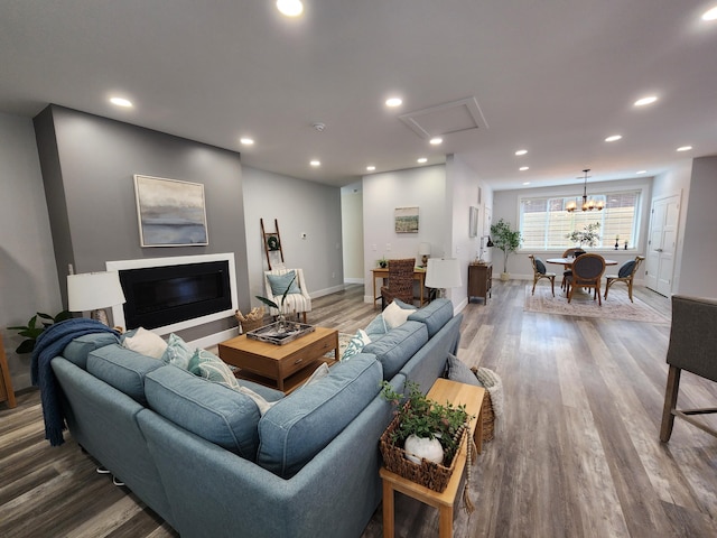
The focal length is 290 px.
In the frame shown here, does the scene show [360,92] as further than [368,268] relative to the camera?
No

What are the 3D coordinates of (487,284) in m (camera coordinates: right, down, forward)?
(2.59, 0.30, 5.79)

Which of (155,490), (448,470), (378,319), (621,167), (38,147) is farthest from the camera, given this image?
(621,167)

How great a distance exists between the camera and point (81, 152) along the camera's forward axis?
269 cm

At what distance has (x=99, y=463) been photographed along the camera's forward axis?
6.18ft

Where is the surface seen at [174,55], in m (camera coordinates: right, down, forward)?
(-1.21, -1.41, 1.90)

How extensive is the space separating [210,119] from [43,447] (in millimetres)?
2997

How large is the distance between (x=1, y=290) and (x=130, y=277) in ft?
3.06

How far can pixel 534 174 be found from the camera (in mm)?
6109

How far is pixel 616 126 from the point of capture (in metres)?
3.30

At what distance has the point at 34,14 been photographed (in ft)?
5.01

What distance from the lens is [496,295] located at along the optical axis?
6.39 meters

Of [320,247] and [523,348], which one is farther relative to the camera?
[320,247]

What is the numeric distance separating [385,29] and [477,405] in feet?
7.38

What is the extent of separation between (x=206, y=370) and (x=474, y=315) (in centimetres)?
441

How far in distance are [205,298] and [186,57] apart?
2728 millimetres

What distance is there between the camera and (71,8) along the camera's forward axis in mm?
1499

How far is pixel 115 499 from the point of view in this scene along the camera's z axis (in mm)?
1625

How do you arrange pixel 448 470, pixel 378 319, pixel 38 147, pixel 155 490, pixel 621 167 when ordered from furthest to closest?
1. pixel 621 167
2. pixel 38 147
3. pixel 378 319
4. pixel 155 490
5. pixel 448 470

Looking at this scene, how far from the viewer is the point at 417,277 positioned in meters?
5.04

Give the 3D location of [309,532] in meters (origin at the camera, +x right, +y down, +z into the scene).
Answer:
(-0.15, 0.82, 0.90)

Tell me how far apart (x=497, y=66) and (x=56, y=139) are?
12.2 feet

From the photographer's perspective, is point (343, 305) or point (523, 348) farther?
point (343, 305)
